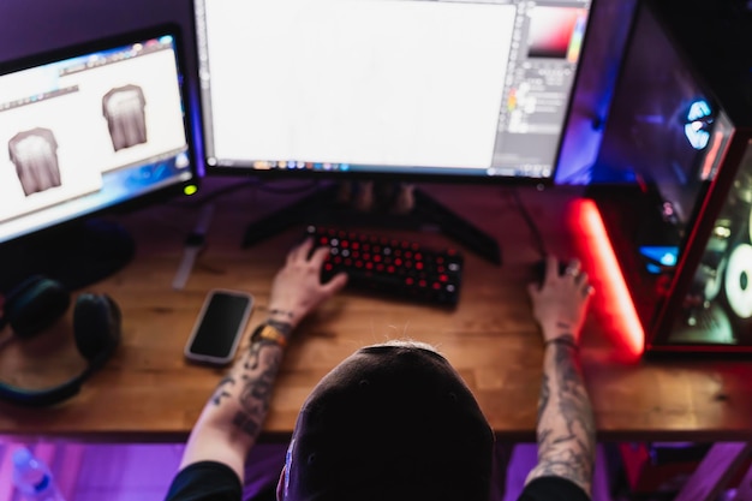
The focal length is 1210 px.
For this image, determine the depth of the mechanical keyboard. Say it as you would aloud. Two hundred nine centimetres.
Camera distance of the ear cushion at (96, 326)? Say it as you would aloud. One hundred ninety centimetres.
What distance separates the smartphone from the camera? Say it as you would aloud. One hundred ninety-nine centimetres.
